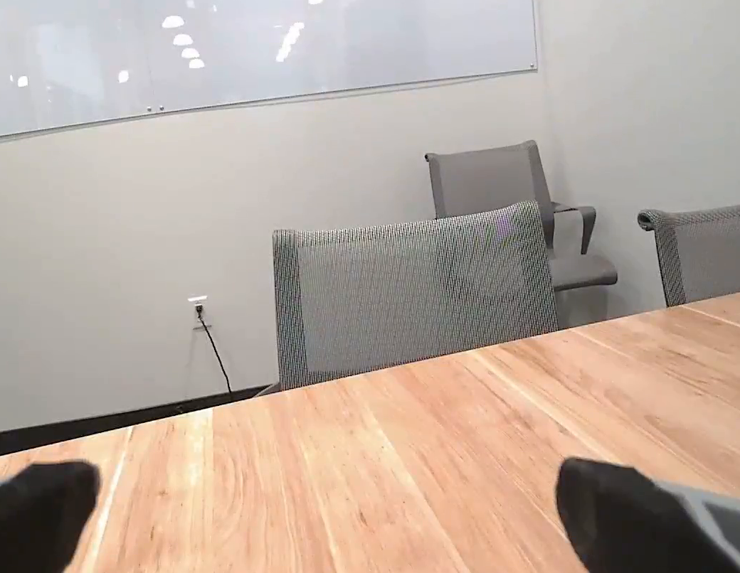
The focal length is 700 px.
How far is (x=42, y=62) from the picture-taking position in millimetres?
2313

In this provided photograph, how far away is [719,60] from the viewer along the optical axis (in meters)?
1.738

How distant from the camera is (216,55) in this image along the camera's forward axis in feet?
7.986

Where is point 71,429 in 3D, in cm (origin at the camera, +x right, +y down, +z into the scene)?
(-114.1, 55.0, 255.6)

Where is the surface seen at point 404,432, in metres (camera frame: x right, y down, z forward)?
(0.039, 0.155, 0.731)

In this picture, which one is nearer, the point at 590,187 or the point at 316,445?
the point at 316,445

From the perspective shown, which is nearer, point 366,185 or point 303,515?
point 303,515

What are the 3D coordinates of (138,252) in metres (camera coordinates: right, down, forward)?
(-0.849, -0.126, 2.502)

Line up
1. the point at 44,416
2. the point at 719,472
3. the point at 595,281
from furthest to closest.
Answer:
the point at 44,416, the point at 595,281, the point at 719,472

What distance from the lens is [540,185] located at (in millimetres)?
2634

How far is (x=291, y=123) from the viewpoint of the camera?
2.532 meters

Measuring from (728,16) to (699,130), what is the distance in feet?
1.048

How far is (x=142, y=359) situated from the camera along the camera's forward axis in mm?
2575

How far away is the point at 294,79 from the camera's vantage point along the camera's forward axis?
2.507 m

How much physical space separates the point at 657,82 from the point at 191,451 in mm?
1811

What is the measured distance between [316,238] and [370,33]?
64.37 inches

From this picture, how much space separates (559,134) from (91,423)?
211.1 cm

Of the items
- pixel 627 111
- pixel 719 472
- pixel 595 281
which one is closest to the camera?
pixel 719 472

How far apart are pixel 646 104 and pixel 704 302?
3.960 feet

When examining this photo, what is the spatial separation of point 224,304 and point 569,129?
144.2 cm

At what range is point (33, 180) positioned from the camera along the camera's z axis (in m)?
2.379

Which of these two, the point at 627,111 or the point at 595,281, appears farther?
the point at 595,281

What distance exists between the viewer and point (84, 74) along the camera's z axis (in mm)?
2350
